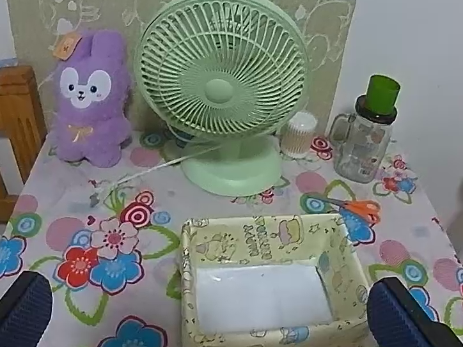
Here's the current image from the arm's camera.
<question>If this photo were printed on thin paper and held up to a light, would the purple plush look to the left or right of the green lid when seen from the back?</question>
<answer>right</answer>
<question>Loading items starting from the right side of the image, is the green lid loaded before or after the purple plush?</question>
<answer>before</answer>
